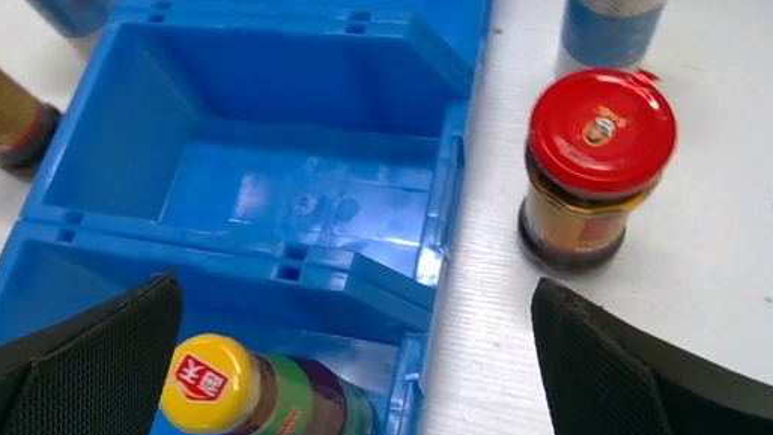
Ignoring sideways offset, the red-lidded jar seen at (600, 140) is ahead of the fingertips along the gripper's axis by 12 centimeters.
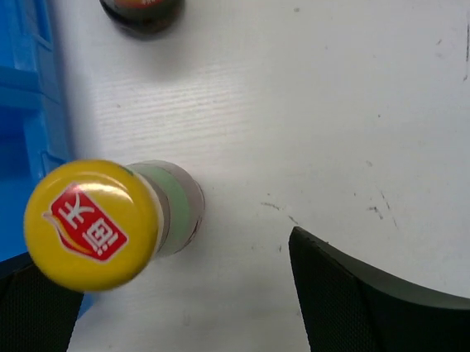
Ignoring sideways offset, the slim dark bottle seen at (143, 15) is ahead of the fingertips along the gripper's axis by 16 centimeters.
